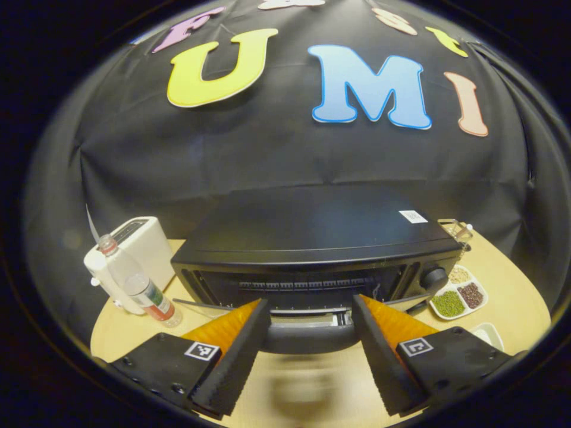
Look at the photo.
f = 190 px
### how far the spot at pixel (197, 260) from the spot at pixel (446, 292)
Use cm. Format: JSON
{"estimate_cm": 43.1}

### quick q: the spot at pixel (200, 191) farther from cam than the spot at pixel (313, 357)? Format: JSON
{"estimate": true}

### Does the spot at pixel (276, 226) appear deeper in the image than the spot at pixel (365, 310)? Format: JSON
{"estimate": true}

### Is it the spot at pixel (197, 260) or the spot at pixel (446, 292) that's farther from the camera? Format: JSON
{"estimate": "spot at pixel (446, 292)"}

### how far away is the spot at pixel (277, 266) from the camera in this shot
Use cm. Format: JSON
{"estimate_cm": 16.5}

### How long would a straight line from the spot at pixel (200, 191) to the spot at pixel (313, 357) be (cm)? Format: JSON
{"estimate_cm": 51.9}

